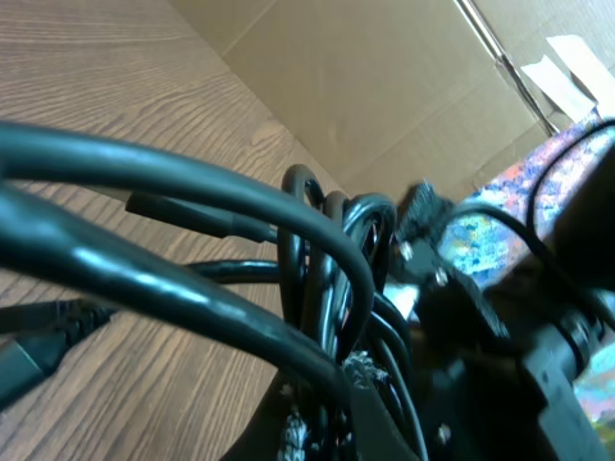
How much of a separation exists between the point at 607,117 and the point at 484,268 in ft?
1.45

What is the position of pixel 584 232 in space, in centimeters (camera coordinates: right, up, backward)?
(12.2, -0.1, -17.4)

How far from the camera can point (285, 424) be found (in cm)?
6.6

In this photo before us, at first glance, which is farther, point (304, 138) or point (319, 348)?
point (304, 138)

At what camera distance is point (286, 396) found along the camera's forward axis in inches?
2.95

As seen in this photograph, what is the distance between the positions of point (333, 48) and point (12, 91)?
0.63 metres

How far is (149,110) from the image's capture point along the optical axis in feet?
1.60

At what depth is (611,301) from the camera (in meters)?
0.19

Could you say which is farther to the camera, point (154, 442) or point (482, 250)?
point (482, 250)

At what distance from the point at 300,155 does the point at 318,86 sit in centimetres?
15.3

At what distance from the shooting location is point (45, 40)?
41.5cm

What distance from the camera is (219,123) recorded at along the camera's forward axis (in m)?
0.63

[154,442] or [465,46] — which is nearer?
[154,442]

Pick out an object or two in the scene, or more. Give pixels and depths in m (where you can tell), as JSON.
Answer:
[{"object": "cables", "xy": [292, 272]}, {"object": "cardboard wall", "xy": [369, 64], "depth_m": 0.846}]

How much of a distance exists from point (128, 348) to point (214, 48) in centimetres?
74.4

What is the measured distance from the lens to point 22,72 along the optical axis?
1.180 ft

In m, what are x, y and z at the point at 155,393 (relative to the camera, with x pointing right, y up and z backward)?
(-0.093, -0.101, -0.262)

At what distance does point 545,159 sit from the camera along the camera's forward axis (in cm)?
91.8
